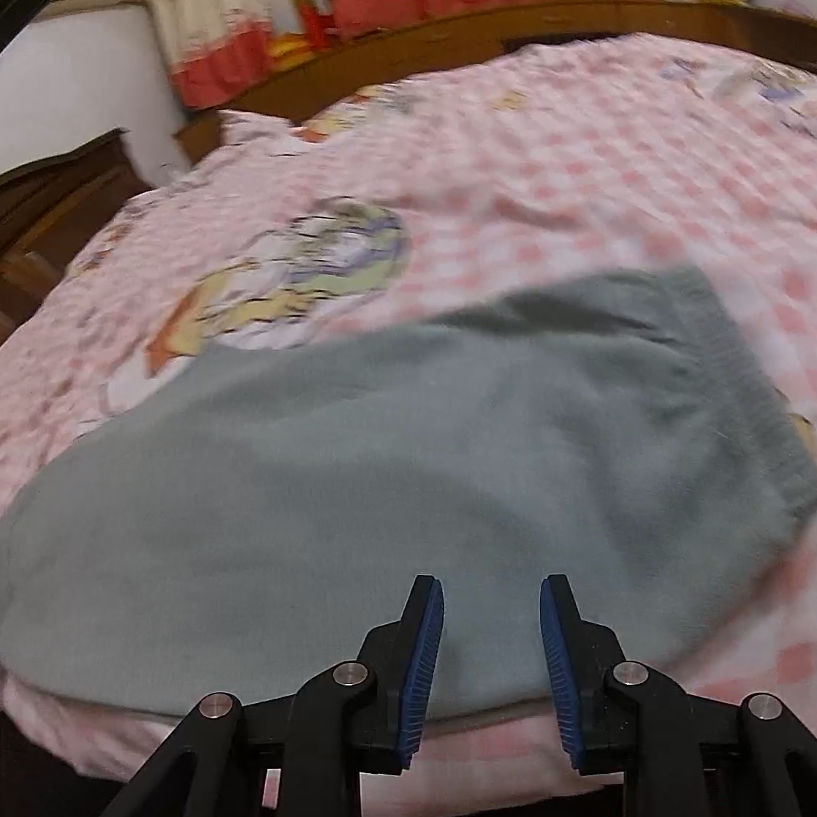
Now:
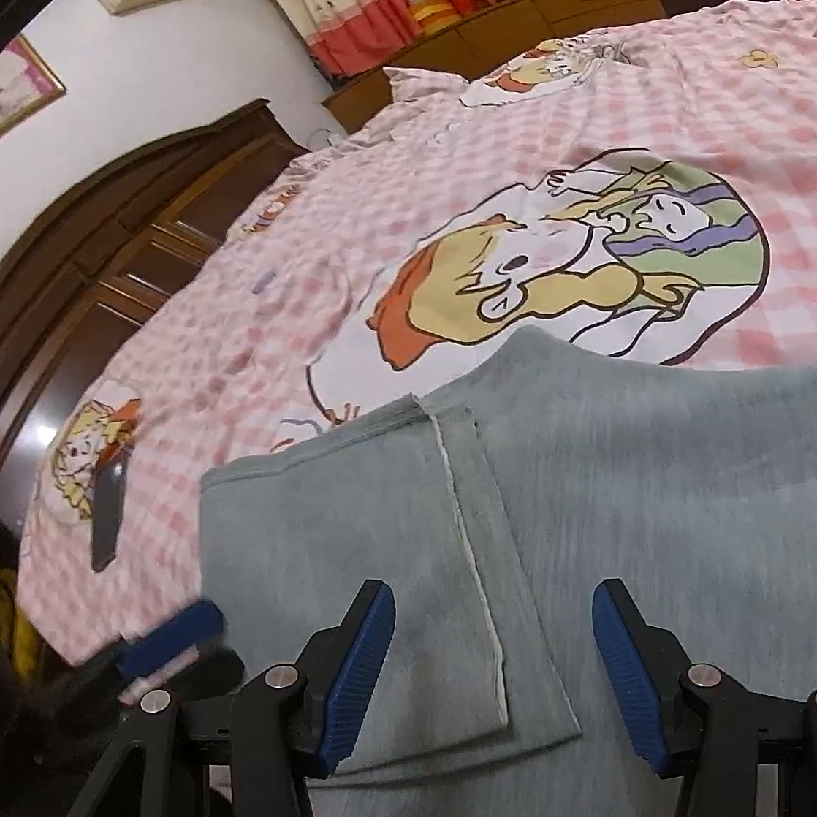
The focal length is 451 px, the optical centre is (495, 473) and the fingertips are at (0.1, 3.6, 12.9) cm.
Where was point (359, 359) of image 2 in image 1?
[136, 375]
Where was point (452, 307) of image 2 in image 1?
[188, 332]
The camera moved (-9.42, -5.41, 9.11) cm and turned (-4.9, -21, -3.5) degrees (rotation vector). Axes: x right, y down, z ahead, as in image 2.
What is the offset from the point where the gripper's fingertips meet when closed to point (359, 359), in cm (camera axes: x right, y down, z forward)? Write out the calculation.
Match in image 1: (136, 375)
Lens distortion: too large to triangulate
Estimated depth ≈ 28.9 cm
Right of the camera ≈ -9.2 cm
Down from the camera ≈ -7.8 cm
Offset = (right, down, depth) − fingertips = (-9.2, -7.8, 28.9) − (0.1, 3.6, 12.9) = (-9.3, -11.4, 16.0) cm
Between the fingers? no
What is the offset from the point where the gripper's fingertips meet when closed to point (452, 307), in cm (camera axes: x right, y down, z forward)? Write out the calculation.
Match in image 1: (188, 332)
Lens distortion: too large to triangulate
Estimated depth ≈ 25.4 cm
Right of the camera ≈ -2.5 cm
Down from the camera ≈ -9.9 cm
Offset = (right, down, depth) − fingertips = (-2.5, -9.9, 25.4) − (0.1, 3.6, 12.9) = (-2.6, -13.5, 12.5) cm
Between the fingers? no
